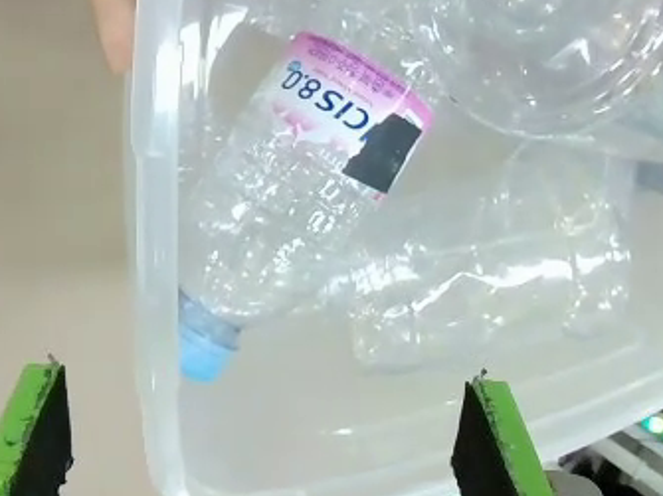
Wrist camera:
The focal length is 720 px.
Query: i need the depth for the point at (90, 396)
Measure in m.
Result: Around 0.415 m.
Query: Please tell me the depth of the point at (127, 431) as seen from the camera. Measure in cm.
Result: Around 43.8 cm.
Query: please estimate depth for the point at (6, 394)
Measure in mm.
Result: Around 385 mm.
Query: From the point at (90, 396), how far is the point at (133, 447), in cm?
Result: Around 5.4 cm.
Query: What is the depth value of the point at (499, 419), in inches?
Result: Around 5.0 in.
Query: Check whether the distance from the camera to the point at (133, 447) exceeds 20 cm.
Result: Yes.
